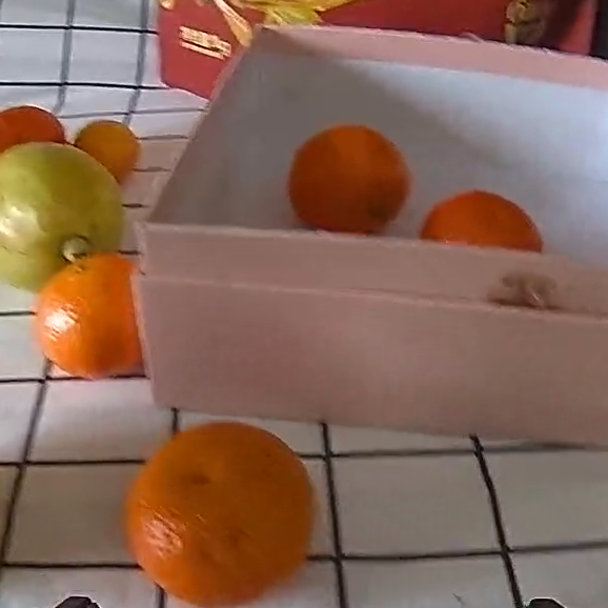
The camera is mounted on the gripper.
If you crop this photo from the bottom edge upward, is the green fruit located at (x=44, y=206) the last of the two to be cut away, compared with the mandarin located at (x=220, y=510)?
Yes.

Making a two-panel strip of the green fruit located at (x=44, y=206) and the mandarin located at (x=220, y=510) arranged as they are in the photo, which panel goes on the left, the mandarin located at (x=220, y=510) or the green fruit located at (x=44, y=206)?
The green fruit.

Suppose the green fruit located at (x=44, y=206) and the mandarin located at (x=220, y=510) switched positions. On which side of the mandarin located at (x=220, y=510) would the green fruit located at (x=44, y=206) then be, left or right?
Right.

